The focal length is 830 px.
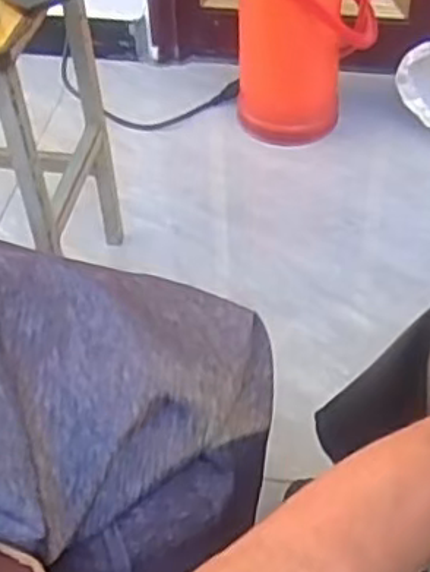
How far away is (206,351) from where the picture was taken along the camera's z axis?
538 mm

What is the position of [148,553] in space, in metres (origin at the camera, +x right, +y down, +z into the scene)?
(-0.038, 0.153, 0.489)

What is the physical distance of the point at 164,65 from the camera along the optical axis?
1.450m

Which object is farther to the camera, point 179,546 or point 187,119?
point 187,119

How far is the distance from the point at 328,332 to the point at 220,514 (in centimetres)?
55.9

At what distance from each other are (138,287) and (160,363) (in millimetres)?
81

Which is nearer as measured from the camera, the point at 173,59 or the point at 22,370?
the point at 22,370

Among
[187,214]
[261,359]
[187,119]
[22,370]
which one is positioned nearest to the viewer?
[22,370]

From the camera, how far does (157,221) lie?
1193 mm

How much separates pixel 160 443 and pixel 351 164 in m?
0.855

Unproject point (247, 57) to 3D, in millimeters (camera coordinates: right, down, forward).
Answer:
(49, -338, 1214)

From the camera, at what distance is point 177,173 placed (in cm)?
125.6

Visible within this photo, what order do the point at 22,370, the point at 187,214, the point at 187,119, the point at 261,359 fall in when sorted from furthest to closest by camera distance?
the point at 187,119
the point at 187,214
the point at 261,359
the point at 22,370

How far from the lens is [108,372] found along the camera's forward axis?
47.6 cm

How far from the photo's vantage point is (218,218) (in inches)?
47.04

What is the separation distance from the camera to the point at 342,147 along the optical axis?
4.228ft

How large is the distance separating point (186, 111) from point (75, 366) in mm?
939

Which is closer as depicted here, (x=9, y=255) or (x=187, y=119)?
(x=9, y=255)

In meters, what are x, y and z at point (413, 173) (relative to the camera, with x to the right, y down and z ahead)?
(0.302, -0.172, 1.245)

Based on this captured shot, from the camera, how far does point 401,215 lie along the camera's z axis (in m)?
1.196

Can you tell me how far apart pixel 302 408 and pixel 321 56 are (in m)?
0.544

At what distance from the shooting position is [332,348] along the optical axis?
1030 mm

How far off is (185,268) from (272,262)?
0.120 m
